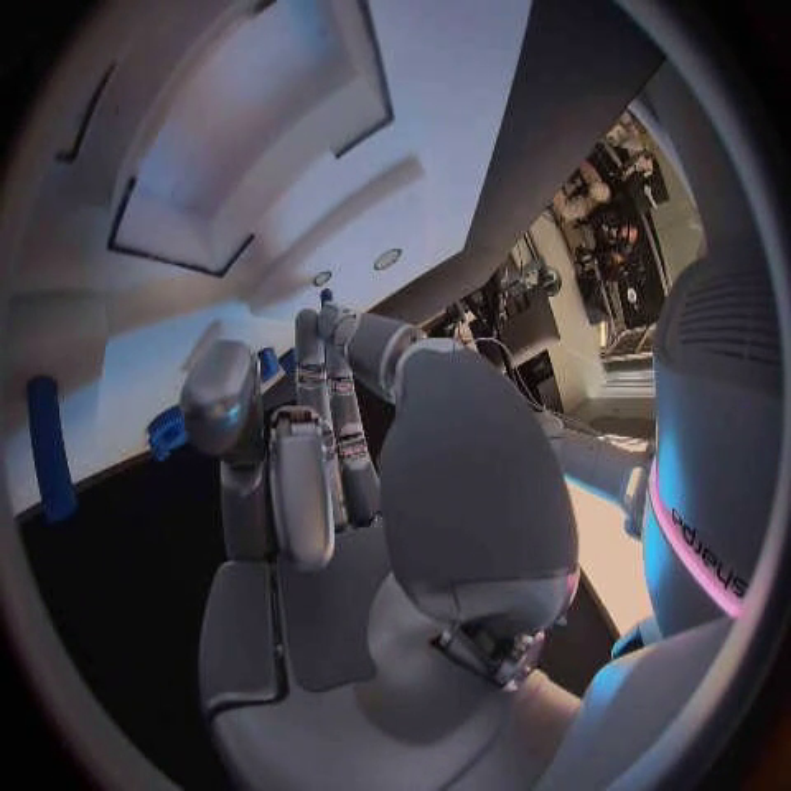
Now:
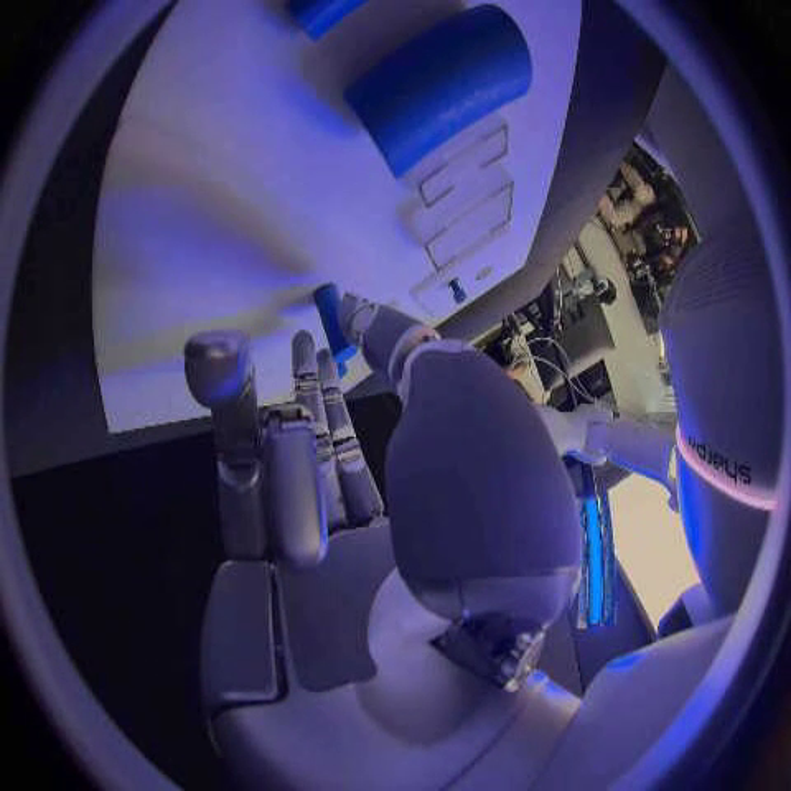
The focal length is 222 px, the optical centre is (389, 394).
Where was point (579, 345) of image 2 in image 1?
[523, 334]
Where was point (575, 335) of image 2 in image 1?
[520, 324]
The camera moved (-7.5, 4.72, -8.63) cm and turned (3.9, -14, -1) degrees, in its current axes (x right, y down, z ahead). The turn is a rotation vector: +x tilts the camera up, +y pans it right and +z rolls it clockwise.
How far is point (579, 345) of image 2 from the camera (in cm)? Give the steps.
In image 1: (523, 334)
Lens distortion: too large to triangulate
Depth by eye ~ 122.3 cm
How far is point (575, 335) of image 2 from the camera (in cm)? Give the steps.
In image 1: (520, 324)
Lens distortion: too large to triangulate
Depth by eye ~ 124.2 cm
